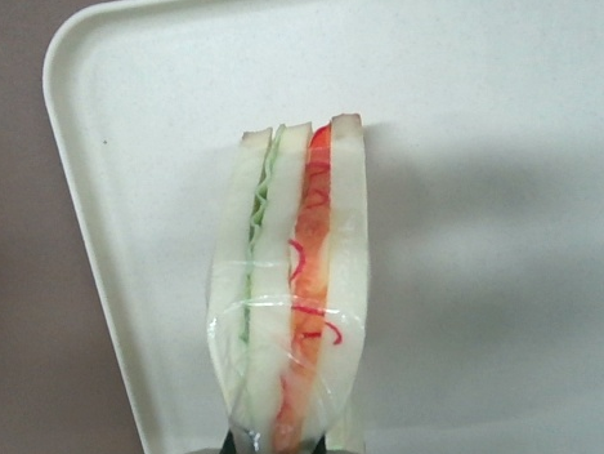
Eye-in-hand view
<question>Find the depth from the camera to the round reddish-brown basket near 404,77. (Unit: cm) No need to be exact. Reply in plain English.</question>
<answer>I don't see the round reddish-brown basket anywhere in the frame.</answer>
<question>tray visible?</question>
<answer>Yes.</answer>
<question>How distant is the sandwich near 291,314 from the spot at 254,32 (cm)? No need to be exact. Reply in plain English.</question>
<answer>The segment joining the spot at 254,32 and the sandwich near 291,314 has a length of 13cm.</answer>
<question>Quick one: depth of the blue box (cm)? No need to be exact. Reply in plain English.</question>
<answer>This photo doesn't show any blue box.</answer>
